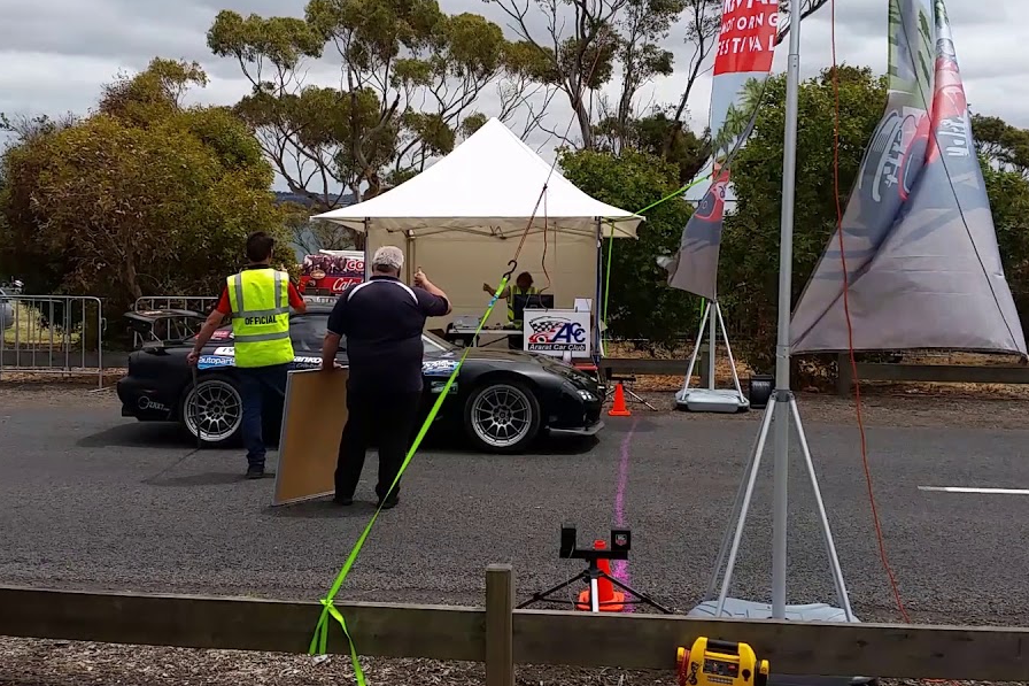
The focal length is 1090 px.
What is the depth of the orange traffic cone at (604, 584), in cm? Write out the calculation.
Opposite edges: (599, 539), (599, 611)
Physical span ≈ 32.7 cm
Apparent span = 611 - 539 = 72 px
Depth = focal length × physical span / apparent span = 1090 × 32.7 / 72 = 495.0 cm
